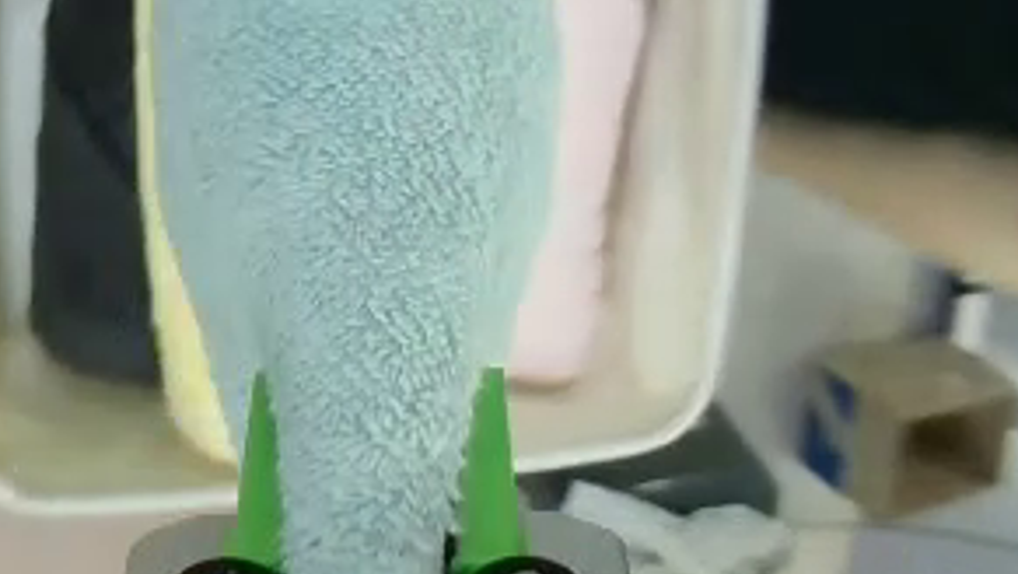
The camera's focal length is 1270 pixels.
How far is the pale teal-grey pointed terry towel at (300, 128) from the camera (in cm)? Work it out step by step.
Real span ~ 4.9 cm
Edge pixels: (159, 131), (551, 123)
Apparent span = sqrt((551 - 159)**2 + (131 - 123)**2) = 392 px
Depth = focal length * real span / apparent span = 1270 * 4.9 / 392 = 15.9 cm
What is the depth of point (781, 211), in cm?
169.6
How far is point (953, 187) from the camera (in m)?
0.560
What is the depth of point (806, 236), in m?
1.719
